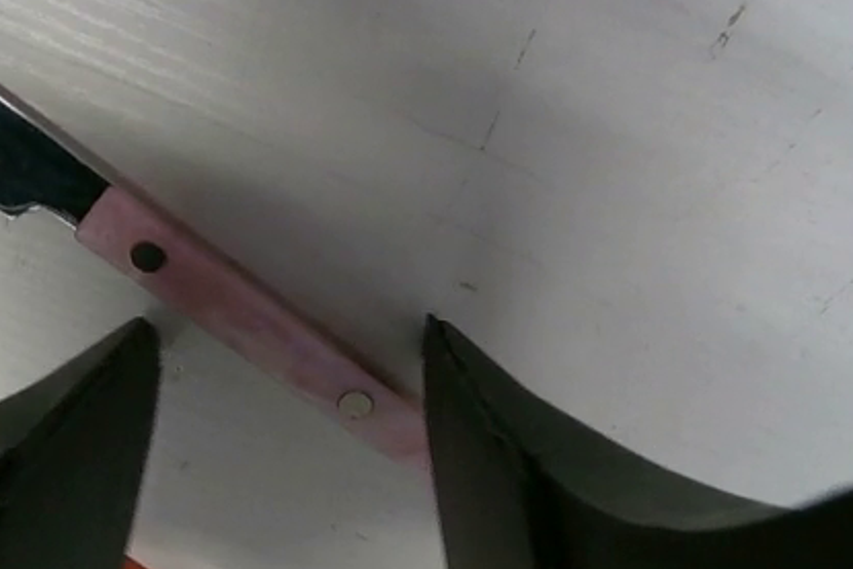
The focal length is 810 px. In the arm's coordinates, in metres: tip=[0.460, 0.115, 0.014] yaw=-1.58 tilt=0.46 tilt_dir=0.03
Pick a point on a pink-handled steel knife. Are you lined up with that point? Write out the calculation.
Pink-handled steel knife: at (107, 235)
Spot straight below the gripper: (289, 335)
Offset right in the image ~ -0.031 m
Offset up in the image ~ 0.020 m
Image right, in the arm's axes = (cos(yaw), sin(yaw)) = (cos(-1.58), sin(-1.58)) = (-0.009, -1.000)
Image up, in the arm's axes = (-sin(yaw), cos(yaw)) = (1.000, -0.009)
Move = offset right * image right + offset up * image up = -0.031 * (-0.009, -1.000) + 0.020 * (1.000, -0.009) = (0.020, 0.031) m
Goal = tip + move = (0.460, 0.115) + (0.020, 0.031) = (0.480, 0.146) m
Distance to move = sqrt(0.020**2 + 0.031**2) = 0.037 m
Lined up (within 0.02 m)? 0.037 >= 0.02, so no
